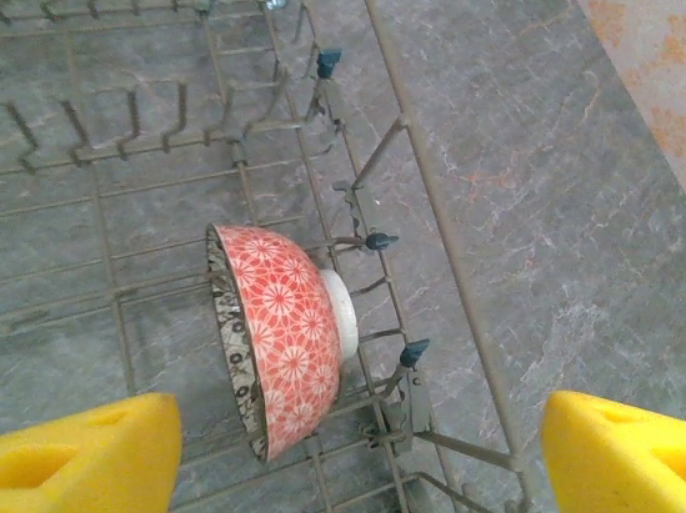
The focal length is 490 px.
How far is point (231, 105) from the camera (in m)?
0.368
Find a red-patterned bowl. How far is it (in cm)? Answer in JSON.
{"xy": [283, 336], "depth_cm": 19.4}
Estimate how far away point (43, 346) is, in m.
0.294
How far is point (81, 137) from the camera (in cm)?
32.9
